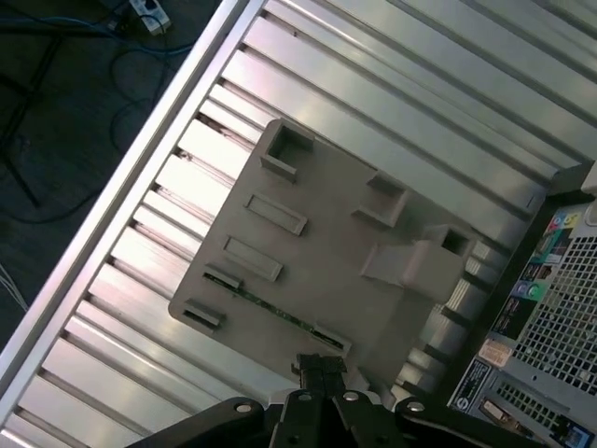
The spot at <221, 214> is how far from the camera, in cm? Maybe 33.9 centimeters.
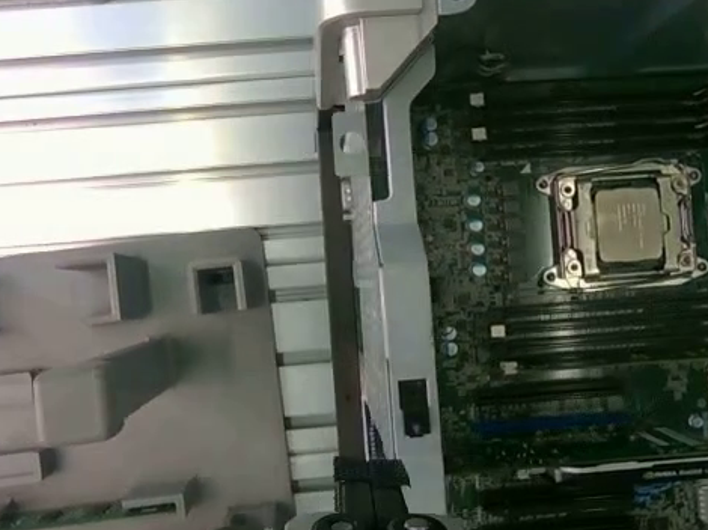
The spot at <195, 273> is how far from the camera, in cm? Maybe 32.5 centimeters.
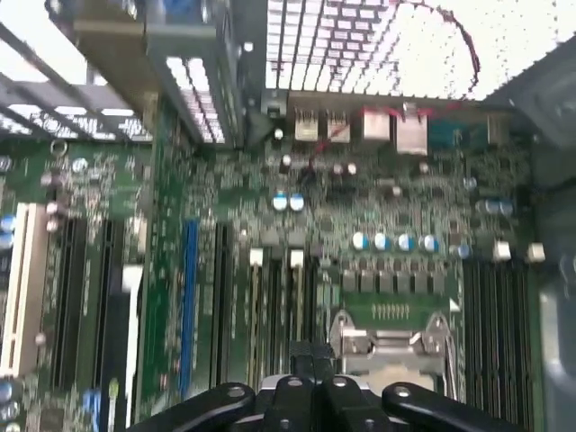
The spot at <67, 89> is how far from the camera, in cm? Maybe 14.0 centimeters.
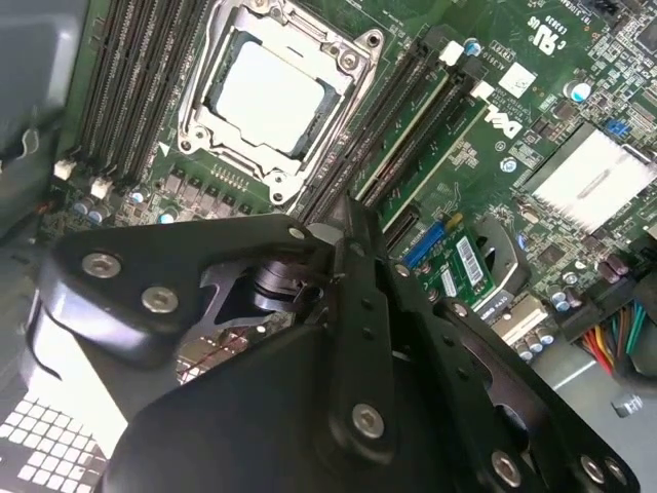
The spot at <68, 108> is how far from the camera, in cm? Maybe 21.1 centimeters.
